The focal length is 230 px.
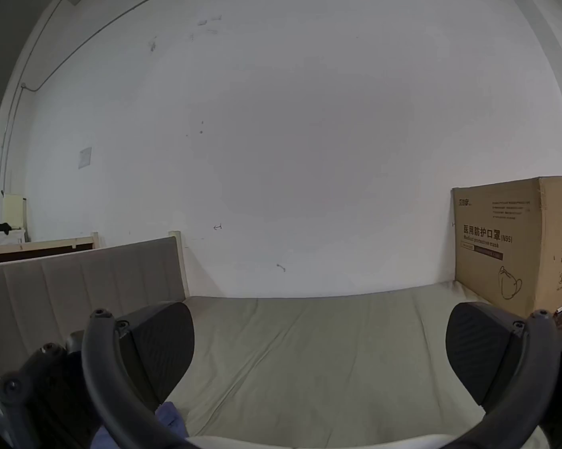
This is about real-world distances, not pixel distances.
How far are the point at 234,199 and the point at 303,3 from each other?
1.38m

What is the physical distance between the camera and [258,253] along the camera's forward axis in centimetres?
118.9

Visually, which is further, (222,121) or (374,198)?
(222,121)

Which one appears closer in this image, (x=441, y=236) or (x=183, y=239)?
(x=441, y=236)

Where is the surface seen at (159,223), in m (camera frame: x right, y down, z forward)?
(-0.765, 0.008, 1.316)

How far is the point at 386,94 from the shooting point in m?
0.98

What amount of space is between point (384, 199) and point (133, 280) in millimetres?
1233

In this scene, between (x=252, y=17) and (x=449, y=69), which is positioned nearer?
(x=449, y=69)

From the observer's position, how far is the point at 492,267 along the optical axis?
63.4cm

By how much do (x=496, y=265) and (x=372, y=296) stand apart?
588 millimetres

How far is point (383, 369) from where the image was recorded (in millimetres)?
498

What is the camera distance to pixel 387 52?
3.088 feet

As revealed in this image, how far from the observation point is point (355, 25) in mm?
962

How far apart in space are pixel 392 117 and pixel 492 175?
0.70m

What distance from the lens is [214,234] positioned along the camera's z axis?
123.6 cm

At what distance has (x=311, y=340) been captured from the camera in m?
0.72

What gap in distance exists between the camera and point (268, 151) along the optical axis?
3.727ft

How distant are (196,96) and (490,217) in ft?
5.49

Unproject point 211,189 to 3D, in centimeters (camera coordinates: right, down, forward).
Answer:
(-38.9, -18.5, 122.1)

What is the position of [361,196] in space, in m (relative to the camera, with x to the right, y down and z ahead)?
(0.391, -0.133, 1.057)

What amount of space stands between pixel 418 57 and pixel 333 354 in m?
1.54
